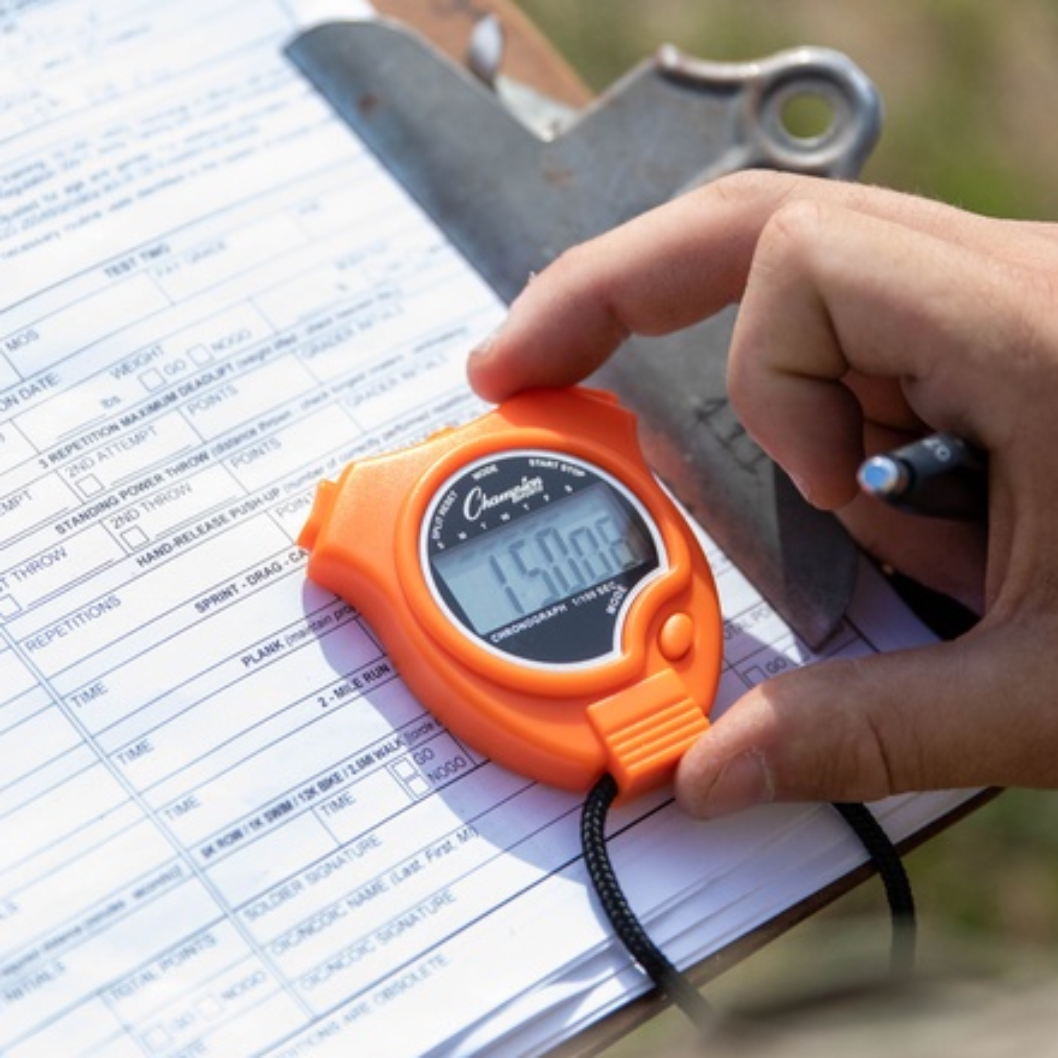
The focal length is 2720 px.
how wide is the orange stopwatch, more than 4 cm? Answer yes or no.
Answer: Yes
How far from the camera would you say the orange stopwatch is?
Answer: About 45.6 cm
